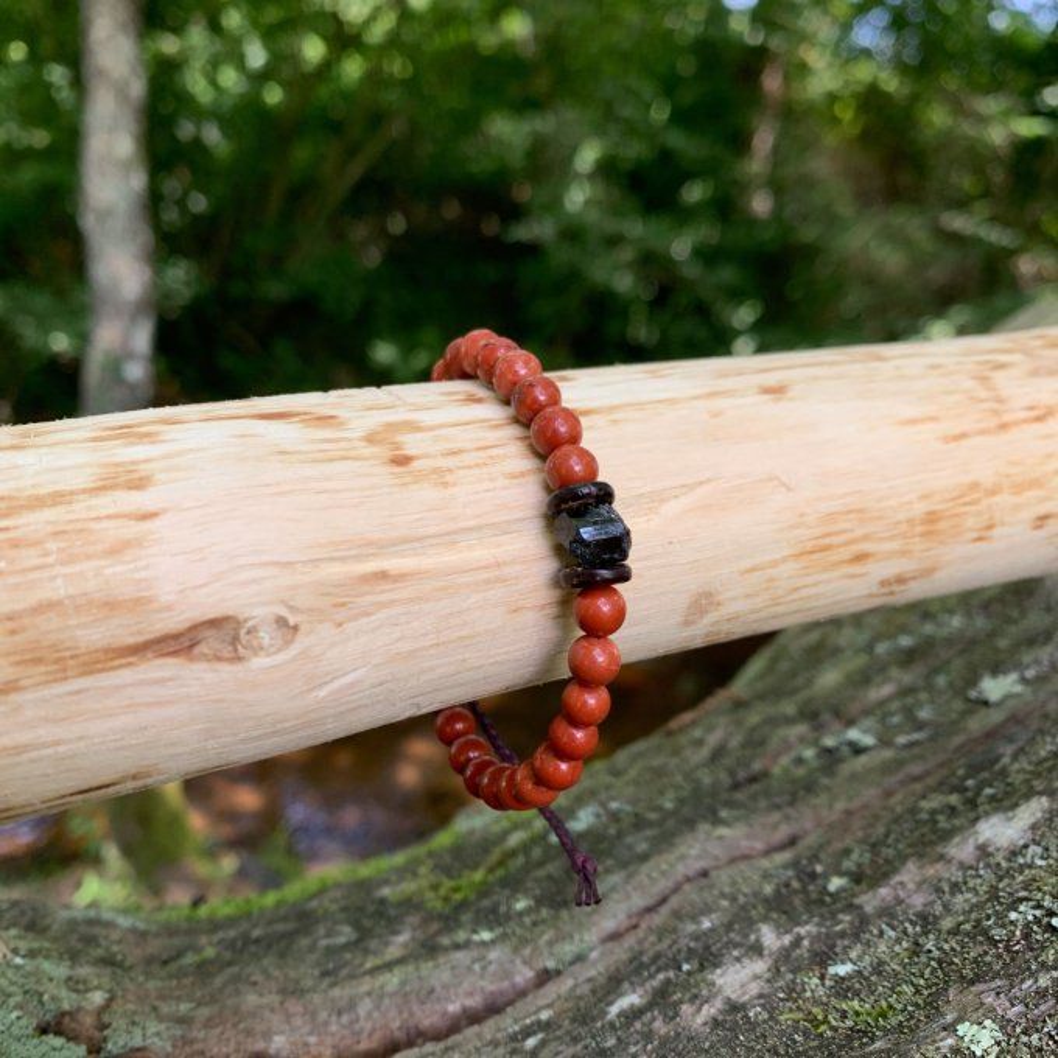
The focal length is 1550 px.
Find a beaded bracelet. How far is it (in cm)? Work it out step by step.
Position in the image: (593, 599)
Endpoints: (528, 352), (579, 903)
Size in pixels = √((579 − 528)² + (903 − 352)²) = 553 px
True size ≈ 8.7 cm
Depth = focal length × true size ÷ size in pixels = 1550 × 8.7 ÷ 553 = 24.4 cm
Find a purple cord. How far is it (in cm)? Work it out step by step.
Position in the image: (551, 819)
Endpoints: (473, 702), (599, 900)
Size in pixels = √((599 − 473)² + (900 − 702)²) = 235 px
True size ≈ 4.1 cm
Depth = focal length × true size ÷ size in pixels = 1550 × 4.1 ÷ 235 = 27.0 cm
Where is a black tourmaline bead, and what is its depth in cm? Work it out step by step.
Position in the image: (593, 536)
Endpoints: (556, 518), (627, 551)
Size in pixels = √((627 − 556)² + (551 − 518)²) = 78 px
True size ≈ 1.2 cm
Depth = focal length × true size ÷ size in pixels = 1550 × 1.2 ÷ 78 = 23.8 cm
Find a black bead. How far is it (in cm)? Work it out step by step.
Position in the image: (593, 576)
Endpoints: (559, 579), (630, 573)
Size in pixels = √((630 − 559)² + (579 − 573)²) = 71 px
True size ≈ 1.1 cm
Depth = focal length × true size ÷ size in pixels = 1550 × 1.1 ÷ 71 = 24.0 cm
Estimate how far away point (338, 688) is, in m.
0.226
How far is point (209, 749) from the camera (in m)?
0.220
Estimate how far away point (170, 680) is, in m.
0.213
